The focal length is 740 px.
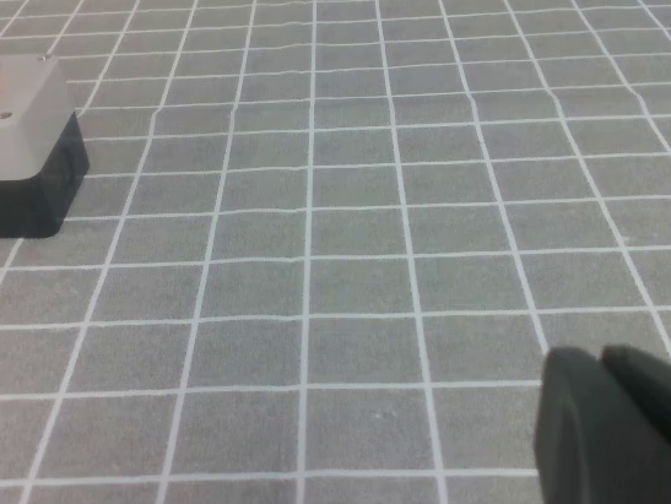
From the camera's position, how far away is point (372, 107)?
45.5 cm

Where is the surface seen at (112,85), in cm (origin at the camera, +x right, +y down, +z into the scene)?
(-14.9, -11.1, 49.3)

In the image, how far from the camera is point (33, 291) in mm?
337

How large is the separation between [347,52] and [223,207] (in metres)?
0.187

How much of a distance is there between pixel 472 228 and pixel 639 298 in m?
0.080

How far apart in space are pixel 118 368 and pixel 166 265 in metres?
0.064

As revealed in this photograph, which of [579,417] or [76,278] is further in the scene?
[76,278]

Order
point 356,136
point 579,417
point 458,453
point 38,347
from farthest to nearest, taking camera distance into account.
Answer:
point 356,136, point 38,347, point 458,453, point 579,417

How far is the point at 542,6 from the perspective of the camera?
0.556 m

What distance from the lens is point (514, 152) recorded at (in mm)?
409

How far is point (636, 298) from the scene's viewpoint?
1.047ft

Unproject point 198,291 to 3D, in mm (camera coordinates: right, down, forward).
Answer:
(-62, 18, 333)

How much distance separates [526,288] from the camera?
0.326 metres

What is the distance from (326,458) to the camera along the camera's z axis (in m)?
0.263

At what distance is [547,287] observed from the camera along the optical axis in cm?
32.6

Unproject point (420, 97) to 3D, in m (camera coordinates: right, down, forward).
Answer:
(0.052, -0.095, 0.461)

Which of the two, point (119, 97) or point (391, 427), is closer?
point (391, 427)

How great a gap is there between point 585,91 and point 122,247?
28.9 centimetres

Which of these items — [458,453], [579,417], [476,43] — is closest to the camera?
[579,417]

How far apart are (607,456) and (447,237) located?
0.929 ft

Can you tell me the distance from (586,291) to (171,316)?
0.590ft

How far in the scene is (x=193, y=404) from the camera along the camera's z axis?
284 mm

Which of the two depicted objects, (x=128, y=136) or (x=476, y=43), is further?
(x=476, y=43)
